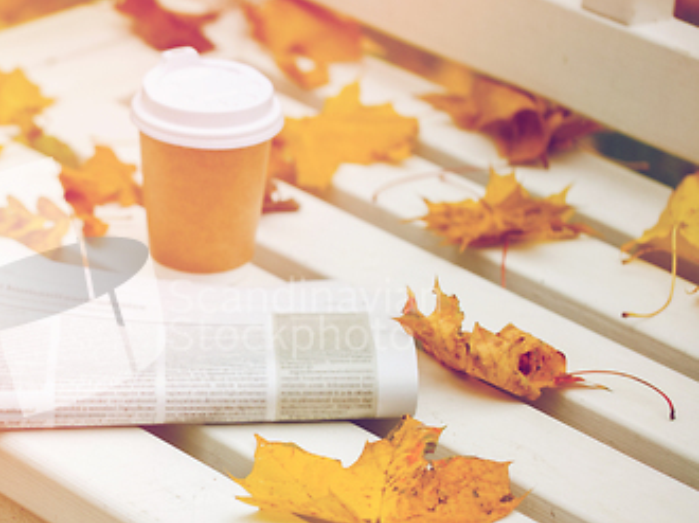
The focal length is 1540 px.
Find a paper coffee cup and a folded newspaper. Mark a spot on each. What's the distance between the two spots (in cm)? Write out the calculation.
Paper coffee cup: at (204, 157), depth ≈ 87.0 cm
Folded newspaper: at (145, 348), depth ≈ 83.0 cm
Offset in the image plane ≈ 11.1 cm
Depth offset = 87.0 - 83.0 = 4.0 cm
Straight-line distance = √(offset in the image plane² + depth offset²) = √(11.1² + 4.0²) = 11.8 cm
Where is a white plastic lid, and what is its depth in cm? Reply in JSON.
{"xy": [206, 102], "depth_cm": 85.8}
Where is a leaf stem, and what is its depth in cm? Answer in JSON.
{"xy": [628, 375], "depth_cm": 84.5}
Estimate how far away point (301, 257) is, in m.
0.943
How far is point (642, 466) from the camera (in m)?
0.809
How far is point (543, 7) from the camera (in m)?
1.034
